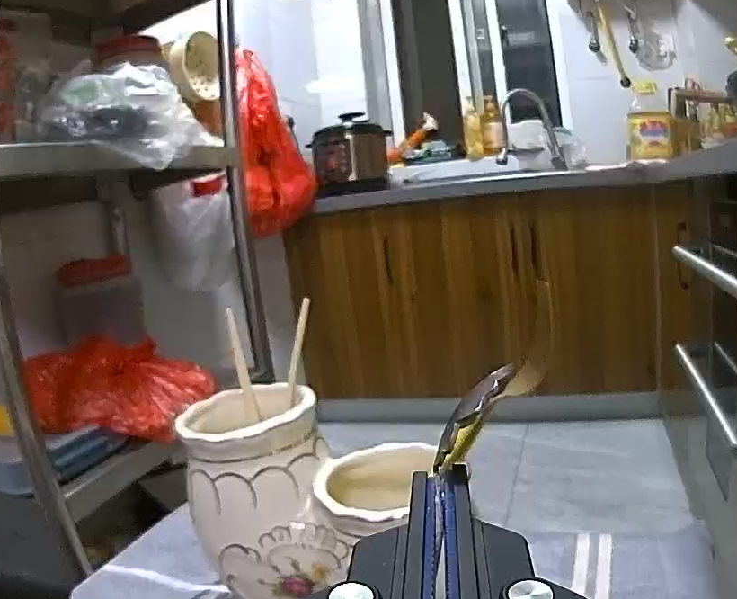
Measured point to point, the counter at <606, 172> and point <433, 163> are 91 centimeters apart.
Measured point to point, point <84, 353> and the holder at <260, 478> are 68 centimeters apart.
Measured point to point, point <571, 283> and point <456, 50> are 124 centimeters apart.
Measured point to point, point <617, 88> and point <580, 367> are 112 centimeters apart.
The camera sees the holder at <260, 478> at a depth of 27 centimeters.
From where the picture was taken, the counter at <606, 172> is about 146 centimeters away.
